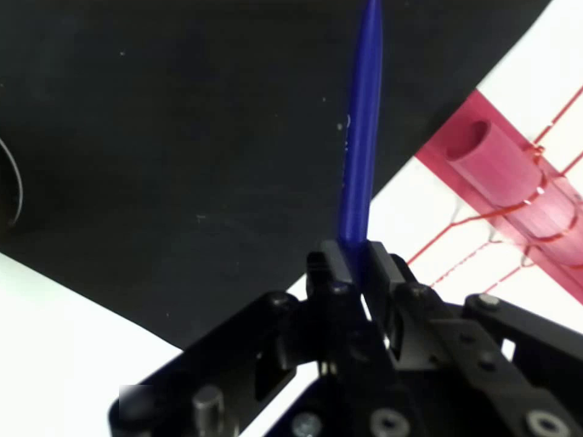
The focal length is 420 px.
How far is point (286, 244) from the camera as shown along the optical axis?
241 mm

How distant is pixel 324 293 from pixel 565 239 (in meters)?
0.174

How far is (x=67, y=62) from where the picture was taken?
19.0 cm

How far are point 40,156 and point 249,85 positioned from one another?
114mm

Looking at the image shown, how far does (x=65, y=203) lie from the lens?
219 millimetres

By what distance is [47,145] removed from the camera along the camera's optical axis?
0.675 feet

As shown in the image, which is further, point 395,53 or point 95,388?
point 95,388

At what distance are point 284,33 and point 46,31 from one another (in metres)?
0.109

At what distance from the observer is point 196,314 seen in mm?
258

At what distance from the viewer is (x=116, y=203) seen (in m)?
0.222

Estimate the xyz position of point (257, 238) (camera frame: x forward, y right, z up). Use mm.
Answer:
(238, -20, -11)

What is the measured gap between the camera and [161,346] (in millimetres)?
271

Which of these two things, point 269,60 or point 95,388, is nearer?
point 269,60

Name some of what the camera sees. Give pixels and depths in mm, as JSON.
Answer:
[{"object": "blue pen", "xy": [362, 133], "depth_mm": 159}]

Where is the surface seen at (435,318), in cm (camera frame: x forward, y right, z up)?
(10.9, 3.7, -2.6)

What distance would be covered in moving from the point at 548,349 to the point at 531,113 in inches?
6.29

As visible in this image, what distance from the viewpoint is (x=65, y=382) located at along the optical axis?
0.910ft

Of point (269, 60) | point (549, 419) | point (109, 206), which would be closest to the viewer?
point (549, 419)
